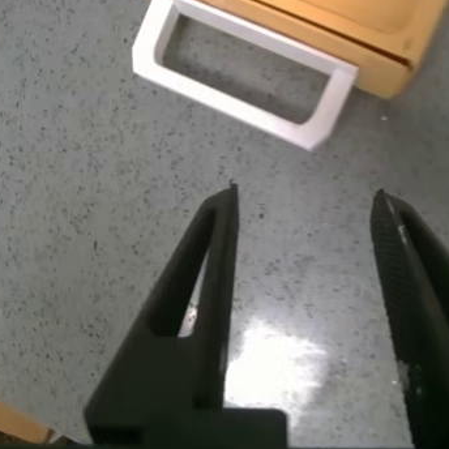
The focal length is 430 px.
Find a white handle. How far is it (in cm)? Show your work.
Location: (172, 4)
Edges: (142, 26), (340, 111)
Span in pixels = sqrt((340 - 142)**2 + (111 - 26)**2) = 215 px
Real span ~ 14.5 cm
Distance from the camera = focal length * real span / span in pixels = 430 * 14.5 / 215 = 29.0 cm
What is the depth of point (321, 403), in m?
0.319
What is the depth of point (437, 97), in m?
0.304
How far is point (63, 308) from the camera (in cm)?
34.3
